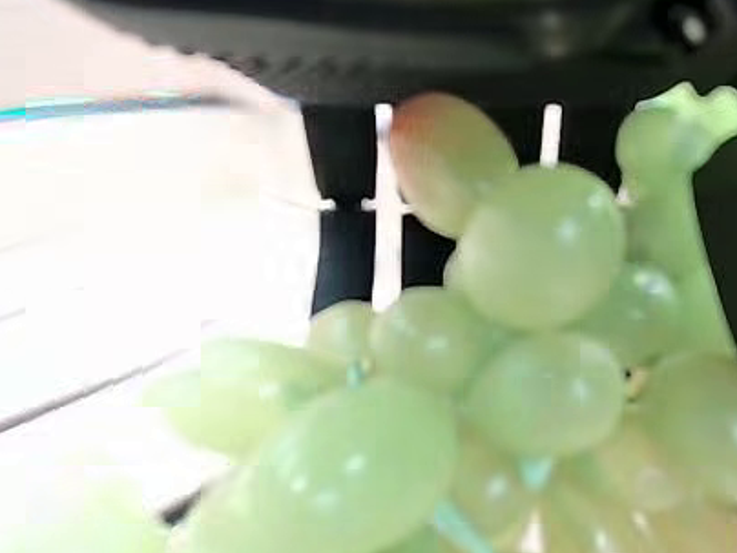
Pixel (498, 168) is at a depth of 77 mm.
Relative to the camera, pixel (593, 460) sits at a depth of 76 mm.
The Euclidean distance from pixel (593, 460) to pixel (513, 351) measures 20 mm.
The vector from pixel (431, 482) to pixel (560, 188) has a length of 42 mm.
